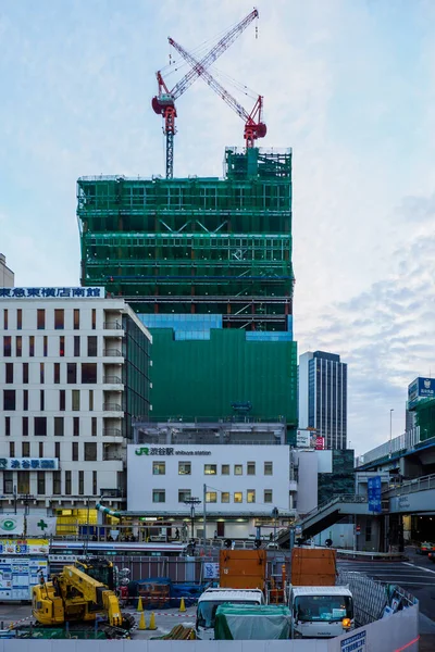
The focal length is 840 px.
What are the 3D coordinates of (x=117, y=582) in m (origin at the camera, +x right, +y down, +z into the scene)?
(-5.89, 15.21, 49.53)

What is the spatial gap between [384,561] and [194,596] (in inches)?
1361

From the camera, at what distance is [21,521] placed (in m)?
63.0

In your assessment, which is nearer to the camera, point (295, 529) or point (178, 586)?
point (178, 586)

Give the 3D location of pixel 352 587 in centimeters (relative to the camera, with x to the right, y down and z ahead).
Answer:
(688, 1328, 4253)

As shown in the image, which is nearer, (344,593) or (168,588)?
(344,593)

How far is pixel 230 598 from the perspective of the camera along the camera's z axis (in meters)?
29.5

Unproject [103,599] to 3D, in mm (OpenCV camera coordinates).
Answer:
(-5060, 12177, 37281)

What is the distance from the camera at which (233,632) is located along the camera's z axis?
23.8m

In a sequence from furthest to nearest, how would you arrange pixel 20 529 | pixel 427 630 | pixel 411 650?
pixel 20 529 > pixel 427 630 > pixel 411 650

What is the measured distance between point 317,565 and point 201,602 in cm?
1303

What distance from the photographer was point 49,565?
169 ft

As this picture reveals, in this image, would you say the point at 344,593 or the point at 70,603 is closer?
the point at 344,593

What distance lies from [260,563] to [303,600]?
11800 mm

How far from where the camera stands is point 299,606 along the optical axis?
2944 cm

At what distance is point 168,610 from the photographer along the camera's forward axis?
46844 millimetres

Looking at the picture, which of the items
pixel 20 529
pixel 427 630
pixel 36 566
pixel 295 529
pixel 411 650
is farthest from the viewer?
pixel 295 529

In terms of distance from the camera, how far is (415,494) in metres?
71.4

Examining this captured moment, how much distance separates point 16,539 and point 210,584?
42.6ft

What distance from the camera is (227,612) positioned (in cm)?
2481

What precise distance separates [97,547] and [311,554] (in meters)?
18.5

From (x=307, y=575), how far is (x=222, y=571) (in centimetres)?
413

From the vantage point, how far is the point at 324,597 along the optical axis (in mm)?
29609
